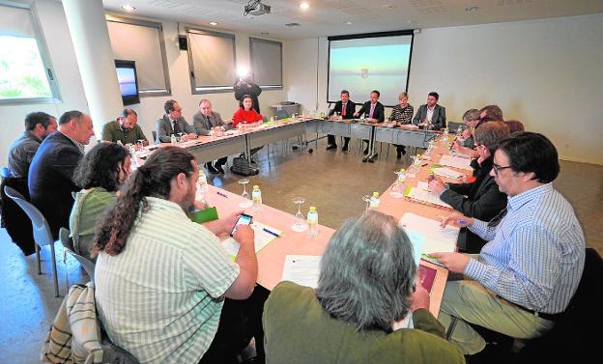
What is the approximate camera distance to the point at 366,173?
5051 mm

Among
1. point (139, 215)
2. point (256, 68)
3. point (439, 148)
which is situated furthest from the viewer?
point (256, 68)

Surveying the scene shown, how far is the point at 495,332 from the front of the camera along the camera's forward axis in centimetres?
151

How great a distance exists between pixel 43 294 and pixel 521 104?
8.45 m

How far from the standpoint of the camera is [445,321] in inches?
60.9

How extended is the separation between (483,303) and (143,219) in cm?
161

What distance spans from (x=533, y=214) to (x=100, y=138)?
5269mm

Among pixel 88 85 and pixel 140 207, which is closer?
pixel 140 207

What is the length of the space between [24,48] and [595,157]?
10767mm

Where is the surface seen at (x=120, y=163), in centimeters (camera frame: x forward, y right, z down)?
(161, -105, -11)

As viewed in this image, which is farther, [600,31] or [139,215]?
[600,31]

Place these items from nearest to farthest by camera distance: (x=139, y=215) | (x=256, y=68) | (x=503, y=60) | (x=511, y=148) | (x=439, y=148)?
(x=139, y=215) < (x=511, y=148) < (x=439, y=148) < (x=503, y=60) < (x=256, y=68)

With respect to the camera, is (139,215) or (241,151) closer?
(139,215)

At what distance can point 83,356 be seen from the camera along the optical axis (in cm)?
87

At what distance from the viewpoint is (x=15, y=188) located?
2.24 m

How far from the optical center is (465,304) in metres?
1.45

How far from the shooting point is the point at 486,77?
644 cm

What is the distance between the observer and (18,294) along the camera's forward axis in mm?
2195

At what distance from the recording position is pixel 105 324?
100 cm

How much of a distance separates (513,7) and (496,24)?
5.44ft

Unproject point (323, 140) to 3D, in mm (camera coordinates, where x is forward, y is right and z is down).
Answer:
(7543, 590, -1128)

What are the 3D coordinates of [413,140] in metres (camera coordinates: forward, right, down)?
(5.23, 2.10, -0.78)

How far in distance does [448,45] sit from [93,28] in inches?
280
